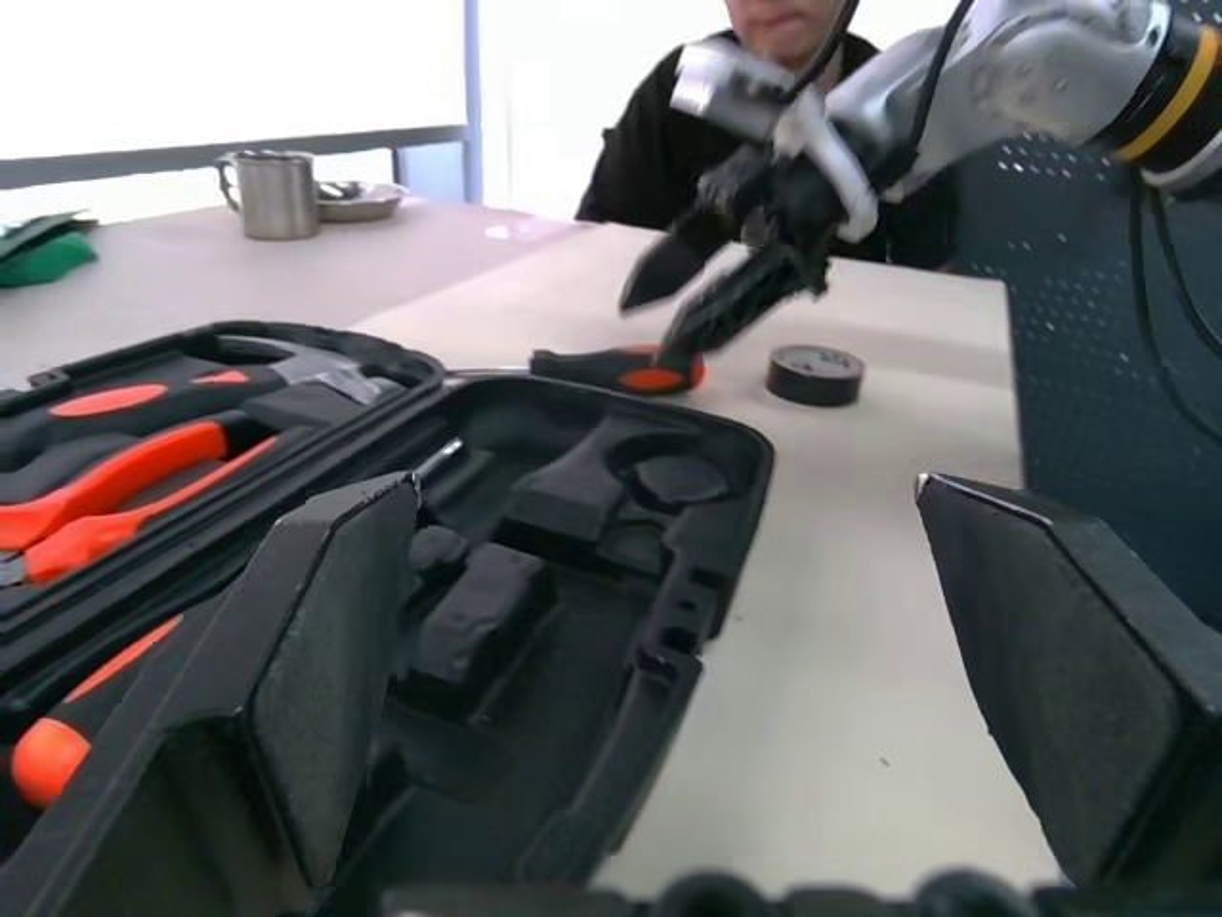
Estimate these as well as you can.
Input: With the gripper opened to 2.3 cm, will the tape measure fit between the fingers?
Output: no
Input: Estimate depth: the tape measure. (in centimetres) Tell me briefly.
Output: 38.4 cm, roughly.
